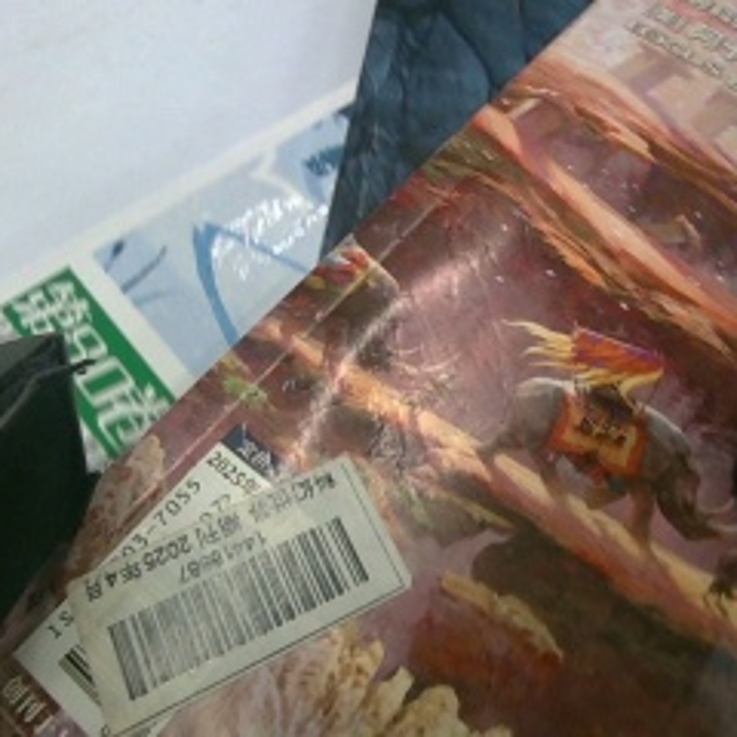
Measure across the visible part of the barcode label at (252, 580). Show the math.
Physical span ≈ 3.9 cm
Endpoints: (87, 663), (376, 518)
Span in pixels = √((376 - 87)² + (663 - 518)²) = 323 px
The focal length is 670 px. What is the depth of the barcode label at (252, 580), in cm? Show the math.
Distance from the camera = focal length × physical span / span in pixels = 670 × 3.9 / 323 = 8.1 cm
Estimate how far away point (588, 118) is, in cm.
12.0
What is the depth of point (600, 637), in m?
0.08
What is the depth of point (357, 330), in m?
0.10
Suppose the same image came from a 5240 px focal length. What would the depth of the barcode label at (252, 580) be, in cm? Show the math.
Distance from the camera = focal length × physical span / span in pixels = 5240 × 3.9 / 323 = 63.3 cm
